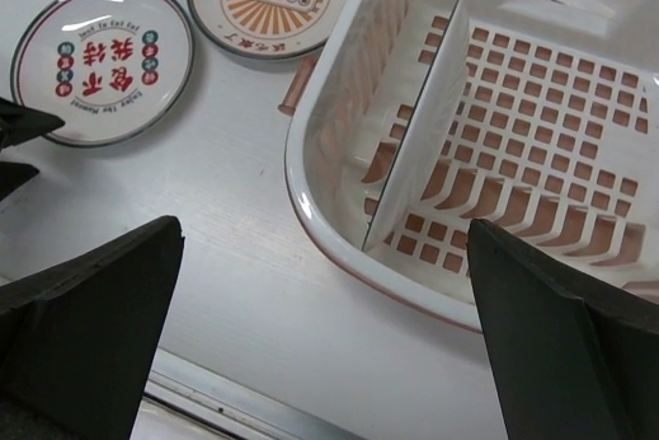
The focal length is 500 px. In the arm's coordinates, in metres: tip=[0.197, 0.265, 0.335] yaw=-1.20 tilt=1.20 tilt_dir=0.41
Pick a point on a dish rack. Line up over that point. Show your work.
Dish rack: pixel (588, 140)
Where the gripper would land: (358, 284)
Error right in the image ≈ 0.210 m
Error up in the image ≈ 0.147 m
Image right, in the arm's axes = (cos(yaw), sin(yaw)) = (cos(-1.20), sin(-1.20)) = (0.362, -0.932)
Image up, in the arm's axes = (-sin(yaw), cos(yaw)) = (0.932, 0.362)
Move = error right × image right + error up × image up = 0.210 × (0.362, -0.932) + 0.147 × (0.932, 0.362) = (0.213, -0.143) m
Target = tip + move = (0.197, 0.265) + (0.213, -0.143) = (0.410, 0.122) m
Distance to move = √(0.213² + (-0.143)²) = 0.257 m
Lined up to begin with (within 0.02 m)? 0.257 ≥ 0.02, so no
